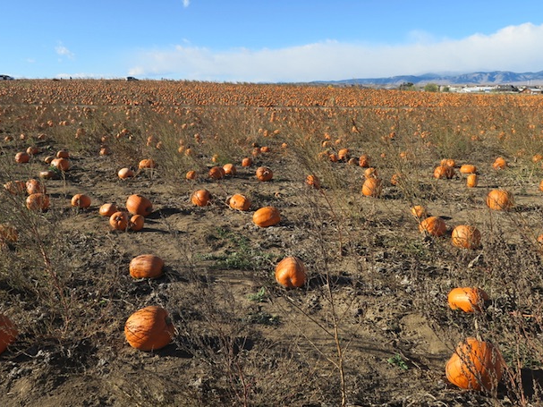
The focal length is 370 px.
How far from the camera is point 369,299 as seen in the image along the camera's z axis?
3.61 m

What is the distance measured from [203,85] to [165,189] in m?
32.3

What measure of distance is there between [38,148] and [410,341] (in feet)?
33.0

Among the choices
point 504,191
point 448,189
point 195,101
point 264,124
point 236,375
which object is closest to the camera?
point 236,375

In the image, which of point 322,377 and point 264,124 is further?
point 264,124

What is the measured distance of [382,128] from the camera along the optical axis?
790cm

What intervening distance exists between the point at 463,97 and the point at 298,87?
1454 centimetres

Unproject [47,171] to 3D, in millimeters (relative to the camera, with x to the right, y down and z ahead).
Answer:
(-4504, -648, 7199)

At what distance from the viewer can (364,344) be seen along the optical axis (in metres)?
3.01

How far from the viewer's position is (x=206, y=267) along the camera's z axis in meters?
4.05

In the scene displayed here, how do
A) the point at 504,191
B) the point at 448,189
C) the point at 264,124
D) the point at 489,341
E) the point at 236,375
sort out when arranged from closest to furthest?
the point at 236,375, the point at 489,341, the point at 504,191, the point at 448,189, the point at 264,124

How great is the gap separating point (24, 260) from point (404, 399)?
308 cm

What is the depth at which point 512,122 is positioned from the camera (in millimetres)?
10098

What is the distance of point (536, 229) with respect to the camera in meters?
4.91

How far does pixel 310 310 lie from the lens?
340 centimetres

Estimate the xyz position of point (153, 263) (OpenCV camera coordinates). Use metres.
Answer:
(-1.23, 0.62, 3.78)

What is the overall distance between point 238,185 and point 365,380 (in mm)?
4863

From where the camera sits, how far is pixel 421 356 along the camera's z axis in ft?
9.50

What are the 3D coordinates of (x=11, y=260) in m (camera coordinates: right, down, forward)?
(-2.32, 0.51, 3.16)

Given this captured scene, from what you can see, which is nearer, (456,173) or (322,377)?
(322,377)

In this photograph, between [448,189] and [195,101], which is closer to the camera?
[448,189]

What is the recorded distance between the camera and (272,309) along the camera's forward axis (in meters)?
3.41

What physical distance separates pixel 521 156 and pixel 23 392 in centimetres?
988
